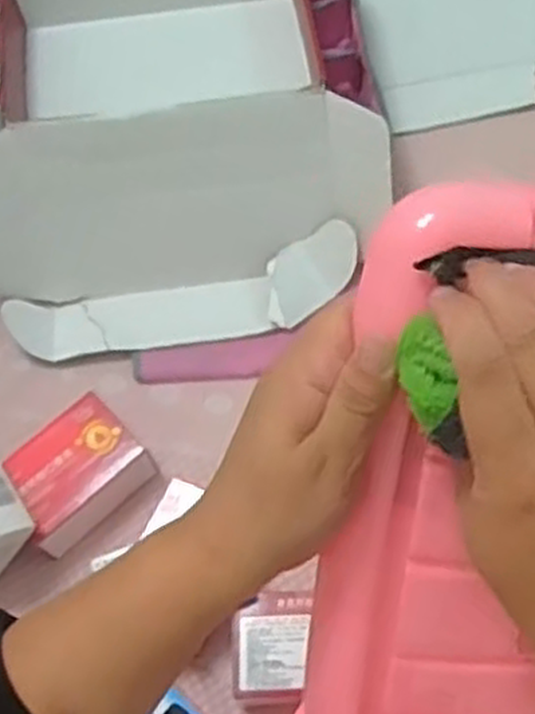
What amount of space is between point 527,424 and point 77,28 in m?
0.968

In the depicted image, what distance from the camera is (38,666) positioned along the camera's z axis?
1.099 ft

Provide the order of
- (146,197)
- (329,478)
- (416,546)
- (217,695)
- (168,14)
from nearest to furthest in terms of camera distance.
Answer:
(329,478) < (416,546) < (217,695) < (146,197) < (168,14)

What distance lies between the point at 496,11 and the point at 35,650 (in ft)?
3.619

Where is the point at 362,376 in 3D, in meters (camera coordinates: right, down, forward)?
(0.035, 0.007, 0.322)

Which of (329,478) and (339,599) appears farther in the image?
(339,599)

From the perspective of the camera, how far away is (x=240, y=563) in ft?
1.086

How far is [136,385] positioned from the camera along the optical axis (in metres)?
1.006

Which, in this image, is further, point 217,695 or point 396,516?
point 217,695

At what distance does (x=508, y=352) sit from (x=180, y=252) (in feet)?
2.517

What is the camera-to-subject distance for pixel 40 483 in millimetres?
890

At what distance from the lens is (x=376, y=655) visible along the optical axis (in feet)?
1.207

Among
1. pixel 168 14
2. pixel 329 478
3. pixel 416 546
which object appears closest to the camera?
pixel 329 478

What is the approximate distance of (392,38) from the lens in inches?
46.87

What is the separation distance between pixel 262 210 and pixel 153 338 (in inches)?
7.64

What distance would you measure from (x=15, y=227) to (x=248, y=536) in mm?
745

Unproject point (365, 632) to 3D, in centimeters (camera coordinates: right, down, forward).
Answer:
(4.1, 11.3, 36.3)

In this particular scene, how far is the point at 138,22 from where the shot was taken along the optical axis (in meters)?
1.100

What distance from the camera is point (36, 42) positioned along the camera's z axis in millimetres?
1083

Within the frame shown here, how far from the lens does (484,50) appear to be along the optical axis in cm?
118.7

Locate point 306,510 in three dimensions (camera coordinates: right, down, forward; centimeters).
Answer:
(1.5, 5.6, 32.2)

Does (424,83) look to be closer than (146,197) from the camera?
No

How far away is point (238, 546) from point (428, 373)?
0.096 metres
